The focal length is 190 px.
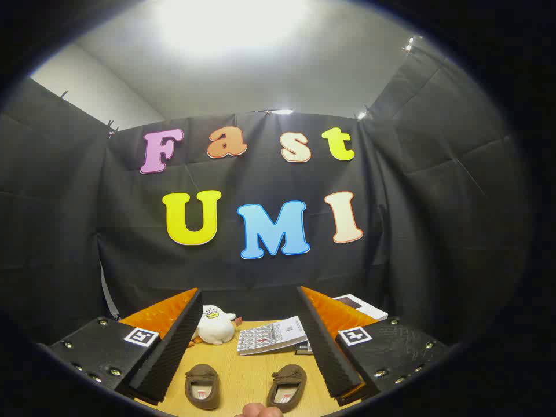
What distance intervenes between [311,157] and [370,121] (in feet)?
2.597

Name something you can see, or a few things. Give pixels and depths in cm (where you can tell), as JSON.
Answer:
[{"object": "white plush duck", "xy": [215, 325], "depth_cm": 52.5}, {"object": "printed booklet", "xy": [271, 336], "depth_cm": 50.8}, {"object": "pale wooden table", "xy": [245, 377]}]

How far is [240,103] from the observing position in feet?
8.822

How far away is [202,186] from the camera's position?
1.027 m

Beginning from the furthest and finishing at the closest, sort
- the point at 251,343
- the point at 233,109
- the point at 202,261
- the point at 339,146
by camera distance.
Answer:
the point at 233,109
the point at 339,146
the point at 202,261
the point at 251,343

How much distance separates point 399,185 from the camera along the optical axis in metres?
1.080

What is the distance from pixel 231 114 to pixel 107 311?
1.835 metres

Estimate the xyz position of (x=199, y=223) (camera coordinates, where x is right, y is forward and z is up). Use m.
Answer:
(-0.420, 0.958, -0.090)

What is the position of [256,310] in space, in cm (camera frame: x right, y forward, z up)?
(-9.3, 84.3, -60.3)

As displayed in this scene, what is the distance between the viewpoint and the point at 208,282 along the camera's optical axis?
0.861 meters

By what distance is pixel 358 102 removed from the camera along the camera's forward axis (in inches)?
100.09

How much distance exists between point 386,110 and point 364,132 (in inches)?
12.80

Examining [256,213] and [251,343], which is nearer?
[251,343]

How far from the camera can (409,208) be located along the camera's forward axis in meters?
0.978

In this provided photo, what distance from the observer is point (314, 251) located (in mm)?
987

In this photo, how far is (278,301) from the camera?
2.862ft

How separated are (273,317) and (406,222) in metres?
0.988

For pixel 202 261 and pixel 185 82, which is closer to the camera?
pixel 202 261
